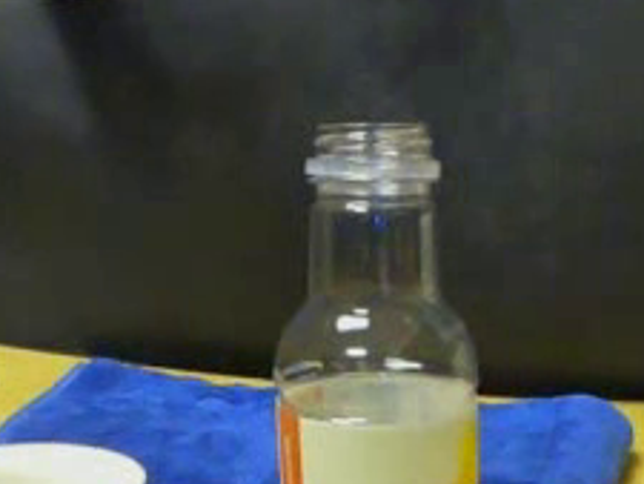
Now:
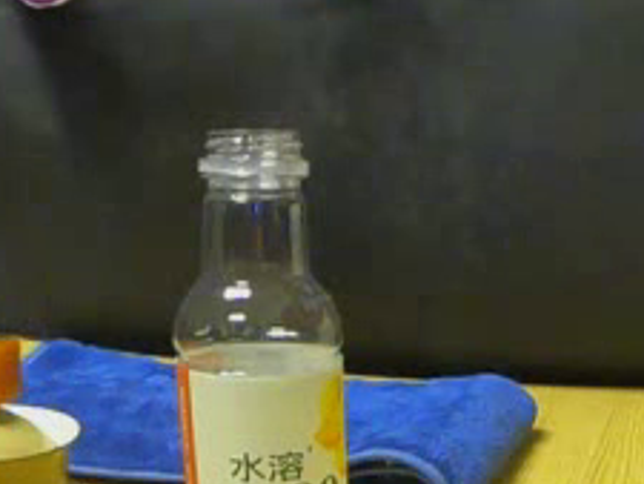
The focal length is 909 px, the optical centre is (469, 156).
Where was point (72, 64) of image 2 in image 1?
[106, 59]
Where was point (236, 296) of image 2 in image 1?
[352, 325]
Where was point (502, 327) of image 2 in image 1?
[583, 339]
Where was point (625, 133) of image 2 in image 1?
out of view
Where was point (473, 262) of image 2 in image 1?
[554, 270]
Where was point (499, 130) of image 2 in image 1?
[584, 127]
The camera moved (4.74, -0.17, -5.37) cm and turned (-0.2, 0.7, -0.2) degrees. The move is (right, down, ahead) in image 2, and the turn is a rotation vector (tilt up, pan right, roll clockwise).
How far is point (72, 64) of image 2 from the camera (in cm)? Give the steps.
Same point in image 1: (106, 59)
Lens distortion: too large to triangulate
Depth by eye ≈ 73.6 cm
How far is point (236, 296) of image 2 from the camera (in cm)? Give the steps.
Same point in image 1: (352, 325)
Lens distortion: too large to triangulate
Depth by eye ≈ 31.9 cm
